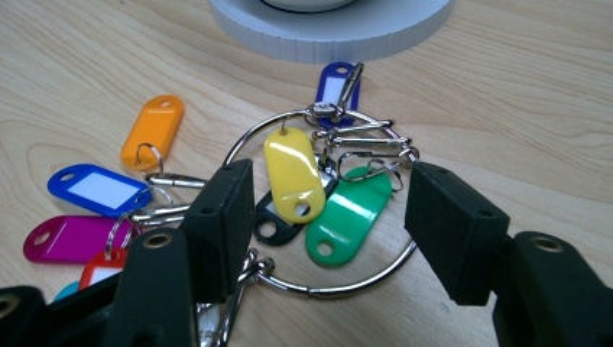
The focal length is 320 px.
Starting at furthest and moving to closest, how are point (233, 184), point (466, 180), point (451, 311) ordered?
point (466, 180) > point (451, 311) > point (233, 184)

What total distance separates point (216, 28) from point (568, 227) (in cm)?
21.3

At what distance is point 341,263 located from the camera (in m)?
0.12

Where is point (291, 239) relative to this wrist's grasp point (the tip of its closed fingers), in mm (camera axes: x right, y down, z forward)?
(-15, 20, 15)

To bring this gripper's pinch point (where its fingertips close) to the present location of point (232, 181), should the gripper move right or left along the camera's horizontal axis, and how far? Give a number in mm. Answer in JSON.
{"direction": "left", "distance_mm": 29}

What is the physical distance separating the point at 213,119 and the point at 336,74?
0.07 meters

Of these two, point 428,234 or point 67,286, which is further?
point 67,286

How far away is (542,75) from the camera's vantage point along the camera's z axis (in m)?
0.17

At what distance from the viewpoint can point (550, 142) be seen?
147 mm

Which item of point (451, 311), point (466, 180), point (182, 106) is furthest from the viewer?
point (182, 106)

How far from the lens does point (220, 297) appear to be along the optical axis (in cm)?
7.3

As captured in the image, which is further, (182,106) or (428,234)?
(182,106)

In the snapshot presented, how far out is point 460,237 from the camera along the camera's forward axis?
0.235 feet

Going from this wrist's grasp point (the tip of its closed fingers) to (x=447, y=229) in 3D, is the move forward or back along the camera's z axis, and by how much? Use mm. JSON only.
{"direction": "back", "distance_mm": 35}

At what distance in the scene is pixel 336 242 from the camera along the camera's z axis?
123 millimetres

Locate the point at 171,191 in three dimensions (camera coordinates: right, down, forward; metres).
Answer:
(-0.061, 0.008, 0.141)

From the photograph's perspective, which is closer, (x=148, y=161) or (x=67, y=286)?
(x=67, y=286)

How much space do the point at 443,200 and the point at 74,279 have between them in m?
0.14

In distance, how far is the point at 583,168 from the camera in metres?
0.14

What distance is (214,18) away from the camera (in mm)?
202

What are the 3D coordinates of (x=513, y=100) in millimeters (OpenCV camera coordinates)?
(107, -37, 160)

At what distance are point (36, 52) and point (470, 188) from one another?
252 millimetres

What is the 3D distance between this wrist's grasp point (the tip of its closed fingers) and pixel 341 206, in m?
0.02

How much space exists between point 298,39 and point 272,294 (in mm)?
128

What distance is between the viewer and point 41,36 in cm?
20.2

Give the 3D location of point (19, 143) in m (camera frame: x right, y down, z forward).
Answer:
(-0.146, -0.015, 0.159)
